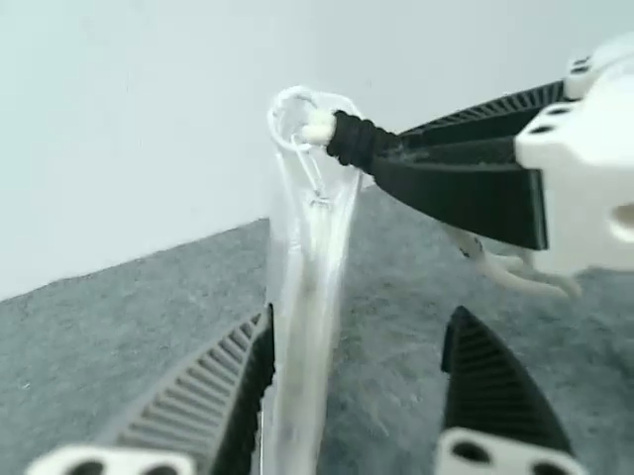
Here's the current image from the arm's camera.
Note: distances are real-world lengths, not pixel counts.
distance from point (376, 255) to point (515, 325): 132 millimetres
distance from point (434, 40) to point (226, 33): 245 millimetres
distance from point (144, 275) to point (595, 308): 419 millimetres
camera-to-point (144, 275) distance: 482 millimetres
proximity winner point (376, 255) vs point (595, 308): Point (595, 308)
point (33, 430) or point (434, 40) in front: Point (33, 430)
point (226, 33) depth: 448 millimetres
viewer distance to point (515, 325): 321 millimetres
